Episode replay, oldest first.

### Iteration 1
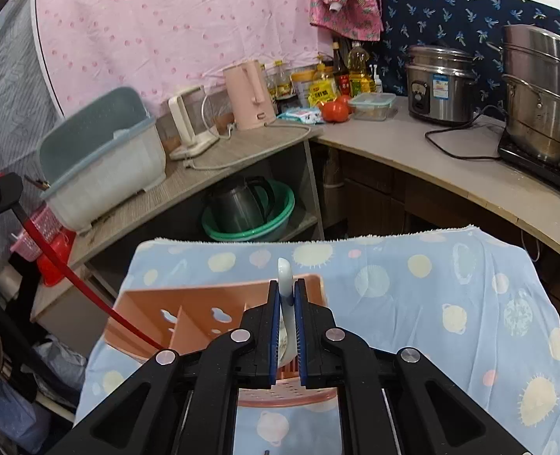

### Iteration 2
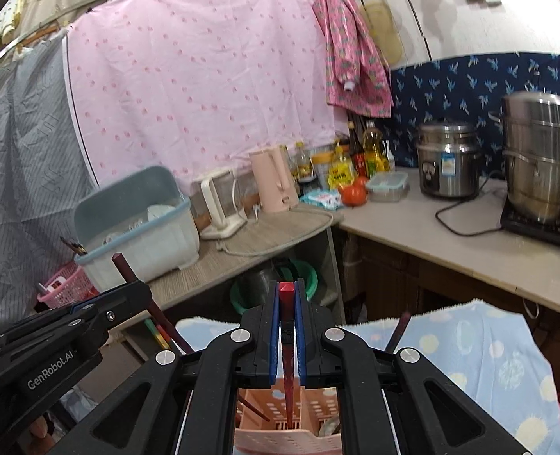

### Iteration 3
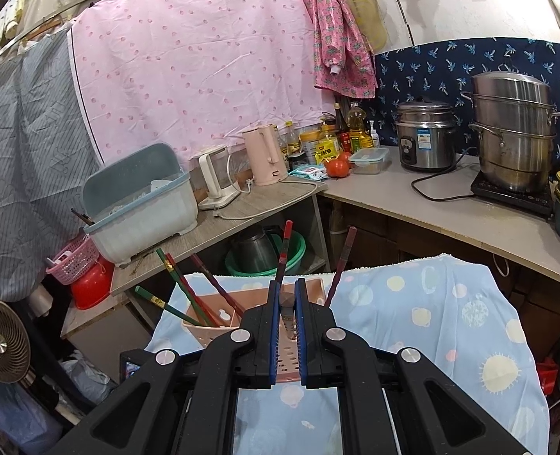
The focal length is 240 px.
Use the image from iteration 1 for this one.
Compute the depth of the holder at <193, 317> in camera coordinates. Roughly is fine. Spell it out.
Twenty-one centimetres.
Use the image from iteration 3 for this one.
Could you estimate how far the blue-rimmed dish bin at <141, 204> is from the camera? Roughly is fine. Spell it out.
Sixty-six centimetres.
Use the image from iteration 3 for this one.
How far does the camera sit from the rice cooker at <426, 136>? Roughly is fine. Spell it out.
Seventy centimetres.
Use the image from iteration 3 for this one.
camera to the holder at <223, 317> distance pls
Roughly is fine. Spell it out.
Thirty-five centimetres.
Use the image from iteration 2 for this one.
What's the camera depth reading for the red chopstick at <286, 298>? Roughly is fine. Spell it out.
Eleven centimetres.
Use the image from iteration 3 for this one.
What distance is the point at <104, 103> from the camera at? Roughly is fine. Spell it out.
Sixty-eight centimetres.
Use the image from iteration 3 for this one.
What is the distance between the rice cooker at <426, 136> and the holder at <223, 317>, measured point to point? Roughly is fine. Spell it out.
Eighty-four centimetres.
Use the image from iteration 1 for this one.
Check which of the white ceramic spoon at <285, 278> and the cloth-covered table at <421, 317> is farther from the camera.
The cloth-covered table.
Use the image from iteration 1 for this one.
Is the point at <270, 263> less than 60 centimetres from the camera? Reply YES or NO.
YES.
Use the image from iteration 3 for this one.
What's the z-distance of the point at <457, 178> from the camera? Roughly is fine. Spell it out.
Sixty-nine centimetres.
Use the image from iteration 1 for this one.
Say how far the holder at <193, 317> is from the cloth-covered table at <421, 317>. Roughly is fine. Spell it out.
Twenty-five centimetres.
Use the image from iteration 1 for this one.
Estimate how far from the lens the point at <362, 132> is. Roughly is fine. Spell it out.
Sixty-five centimetres.
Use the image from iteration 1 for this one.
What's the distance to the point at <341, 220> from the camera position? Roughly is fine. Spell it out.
One hundred four centimetres.
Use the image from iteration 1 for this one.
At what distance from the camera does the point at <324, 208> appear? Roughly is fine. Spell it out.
Ninety-seven centimetres.
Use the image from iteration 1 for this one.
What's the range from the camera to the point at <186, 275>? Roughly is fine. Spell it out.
Thirty-seven centimetres.
